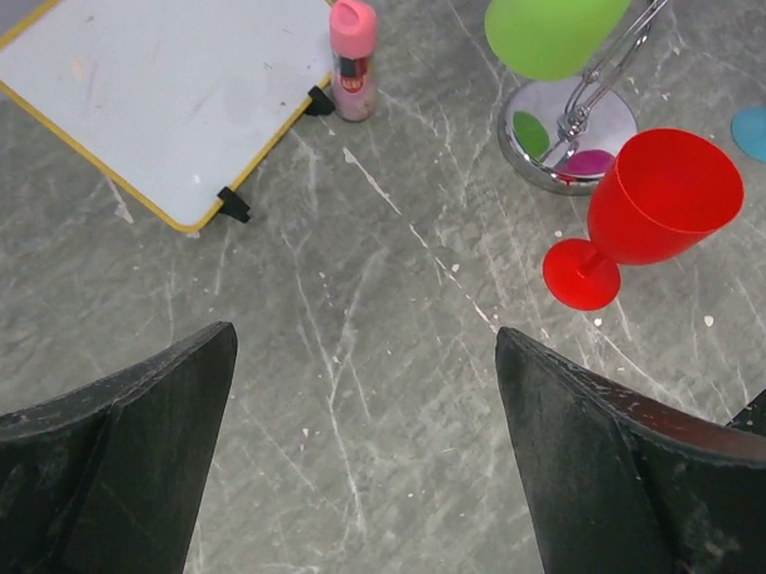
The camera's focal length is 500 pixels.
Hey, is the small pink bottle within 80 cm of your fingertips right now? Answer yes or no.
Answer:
Yes
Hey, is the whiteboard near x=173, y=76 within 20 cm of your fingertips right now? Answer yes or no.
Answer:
No
